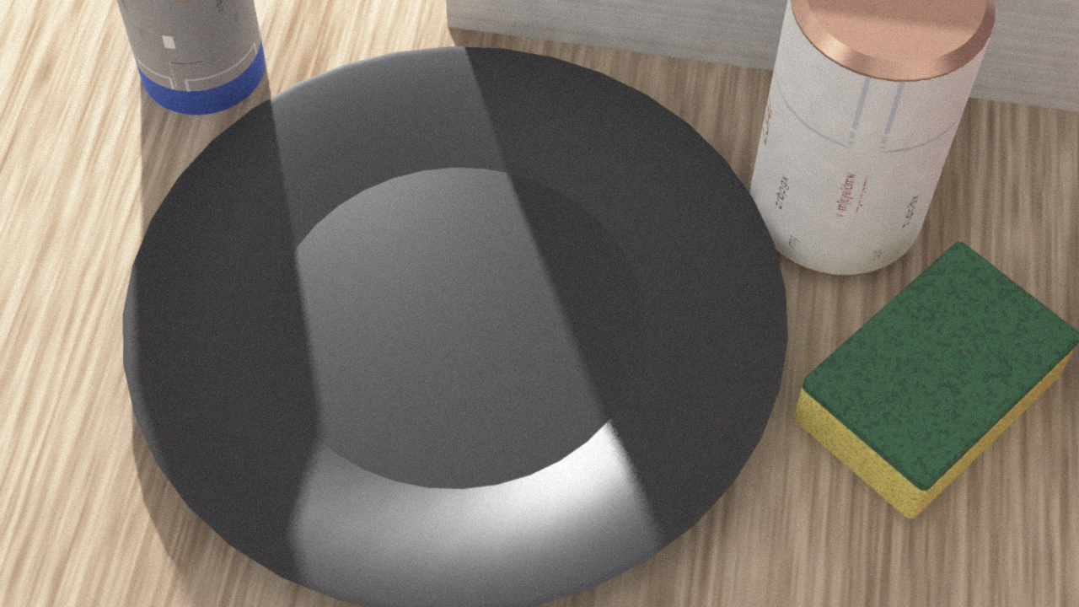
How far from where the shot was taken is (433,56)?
0.658 metres

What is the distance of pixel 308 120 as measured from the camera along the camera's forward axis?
64.4 cm

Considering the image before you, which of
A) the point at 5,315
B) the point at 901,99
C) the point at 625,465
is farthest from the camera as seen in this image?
the point at 5,315

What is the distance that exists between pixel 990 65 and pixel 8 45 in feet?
1.289

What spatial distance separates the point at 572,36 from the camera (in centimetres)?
67.9

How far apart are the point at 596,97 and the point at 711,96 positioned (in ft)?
0.167

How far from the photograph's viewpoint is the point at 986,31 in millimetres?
531

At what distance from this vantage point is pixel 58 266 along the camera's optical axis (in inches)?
24.55

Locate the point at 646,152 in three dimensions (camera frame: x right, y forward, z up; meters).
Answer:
(0.041, 0.638, 0.058)

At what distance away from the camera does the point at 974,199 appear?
2.111ft

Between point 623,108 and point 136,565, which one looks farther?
point 623,108

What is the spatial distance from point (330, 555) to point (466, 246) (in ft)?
0.444

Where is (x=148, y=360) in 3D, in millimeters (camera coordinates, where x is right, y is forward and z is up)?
(-137, 586, -20)

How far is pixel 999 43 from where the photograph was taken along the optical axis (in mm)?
641

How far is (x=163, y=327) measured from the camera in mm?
594

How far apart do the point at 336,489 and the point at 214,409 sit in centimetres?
5.3

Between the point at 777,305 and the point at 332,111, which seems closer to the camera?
the point at 777,305
